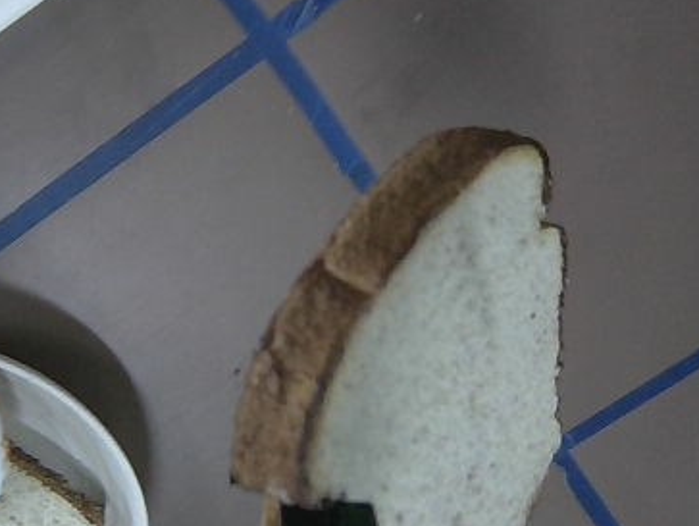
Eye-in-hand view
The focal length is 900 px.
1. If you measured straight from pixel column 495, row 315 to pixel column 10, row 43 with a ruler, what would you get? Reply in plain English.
The segment joining pixel column 495, row 315 and pixel column 10, row 43 has a length of 21.1 centimeters.
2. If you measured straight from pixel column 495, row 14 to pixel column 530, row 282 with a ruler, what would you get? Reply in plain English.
The segment joining pixel column 495, row 14 and pixel column 530, row 282 has a length of 17.4 centimeters.
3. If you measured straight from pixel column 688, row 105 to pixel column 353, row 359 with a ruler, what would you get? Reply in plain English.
The segment joining pixel column 688, row 105 and pixel column 353, row 359 has a length of 26.7 centimeters.
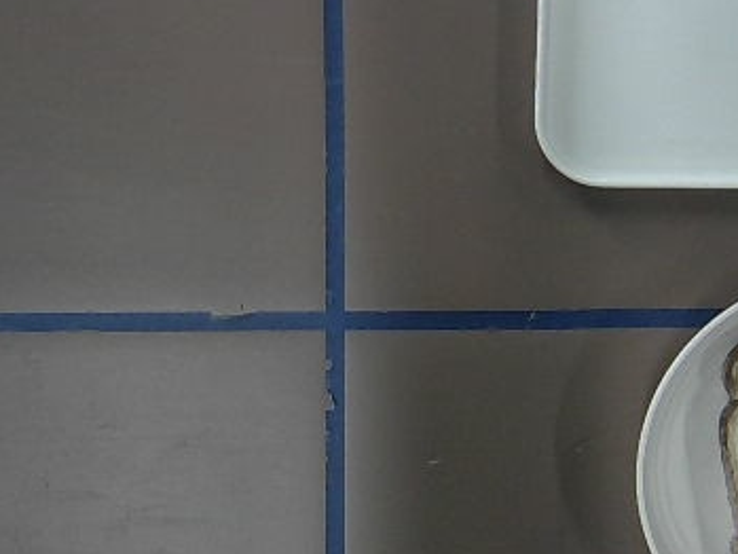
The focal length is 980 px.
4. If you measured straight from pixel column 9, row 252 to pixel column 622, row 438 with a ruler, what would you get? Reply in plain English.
The segment joining pixel column 9, row 252 and pixel column 622, row 438 has a length of 32.9 centimeters.
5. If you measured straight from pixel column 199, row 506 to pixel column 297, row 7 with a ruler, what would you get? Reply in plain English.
The segment joining pixel column 199, row 506 and pixel column 297, row 7 has a length of 26.0 centimeters.
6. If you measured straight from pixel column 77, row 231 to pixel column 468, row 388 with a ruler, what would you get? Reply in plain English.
The segment joining pixel column 77, row 231 and pixel column 468, row 388 has a length of 21.6 centimeters.
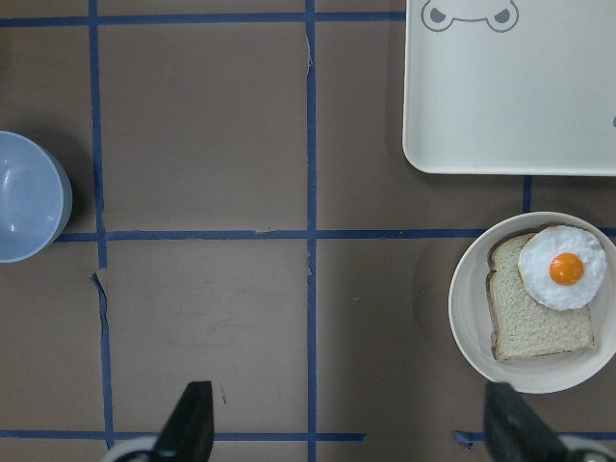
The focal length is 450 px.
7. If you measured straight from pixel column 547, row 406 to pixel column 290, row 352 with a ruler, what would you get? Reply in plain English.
The segment joining pixel column 547, row 406 and pixel column 290, row 352 has a length of 30.3 centimeters.
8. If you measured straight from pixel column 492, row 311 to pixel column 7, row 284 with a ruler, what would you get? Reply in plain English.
The segment joining pixel column 492, row 311 and pixel column 7, row 284 has a length of 55.0 centimeters.
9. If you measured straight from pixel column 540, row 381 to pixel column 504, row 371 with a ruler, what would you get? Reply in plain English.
The segment joining pixel column 540, row 381 and pixel column 504, row 371 has a length of 3.9 centimeters.
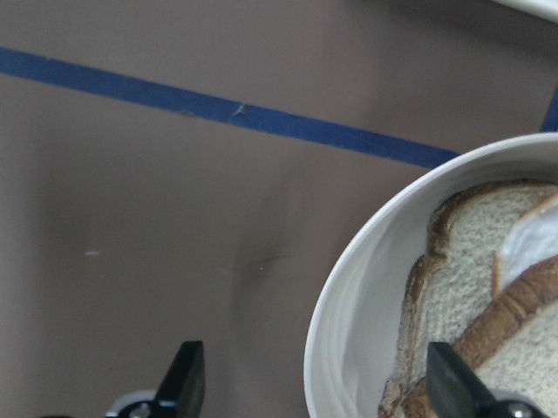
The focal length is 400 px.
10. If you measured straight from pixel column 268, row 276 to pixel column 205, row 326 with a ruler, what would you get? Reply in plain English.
The segment joining pixel column 268, row 276 and pixel column 205, row 326 has a length of 4.0 centimeters.
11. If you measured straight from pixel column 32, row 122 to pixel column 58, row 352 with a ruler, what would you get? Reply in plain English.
The segment joining pixel column 32, row 122 and pixel column 58, row 352 has a length of 10.7 centimeters.
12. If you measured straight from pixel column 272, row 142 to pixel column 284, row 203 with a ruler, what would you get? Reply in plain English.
The segment joining pixel column 272, row 142 and pixel column 284, row 203 has a length of 2.8 centimeters.
